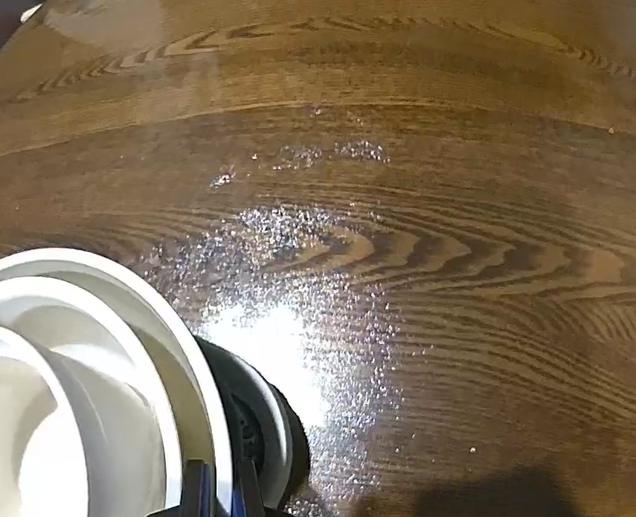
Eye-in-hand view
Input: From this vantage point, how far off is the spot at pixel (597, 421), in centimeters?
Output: 15.9 cm.
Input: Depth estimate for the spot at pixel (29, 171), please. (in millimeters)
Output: 239 mm.
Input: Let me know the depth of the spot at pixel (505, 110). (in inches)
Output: 8.8 in.
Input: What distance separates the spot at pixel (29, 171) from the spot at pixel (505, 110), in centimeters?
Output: 27.5 cm.
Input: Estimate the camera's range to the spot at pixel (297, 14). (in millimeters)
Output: 269 mm.
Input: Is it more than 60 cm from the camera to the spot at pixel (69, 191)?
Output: No.
